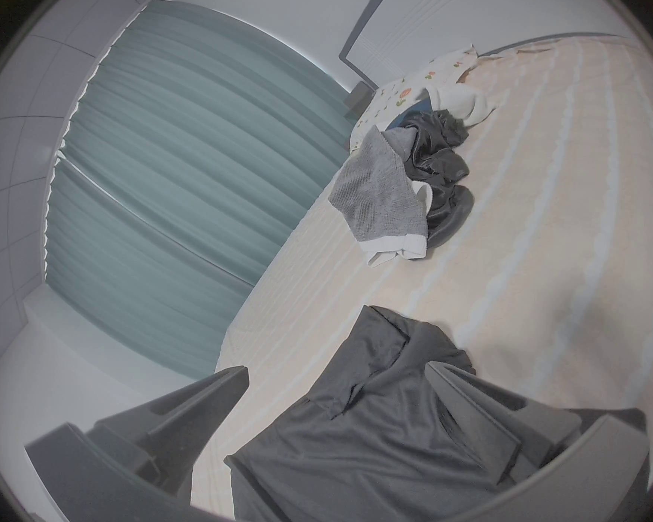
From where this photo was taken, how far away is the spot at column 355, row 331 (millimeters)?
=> Approx. 255 mm
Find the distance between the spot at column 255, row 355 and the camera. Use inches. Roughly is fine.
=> Approx. 22 in
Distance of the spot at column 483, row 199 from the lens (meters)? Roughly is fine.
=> Approx. 0.21 m
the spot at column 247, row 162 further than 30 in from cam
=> Yes
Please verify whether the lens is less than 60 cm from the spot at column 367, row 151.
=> Yes
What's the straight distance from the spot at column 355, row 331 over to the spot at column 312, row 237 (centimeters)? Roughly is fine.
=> Approx. 53 cm
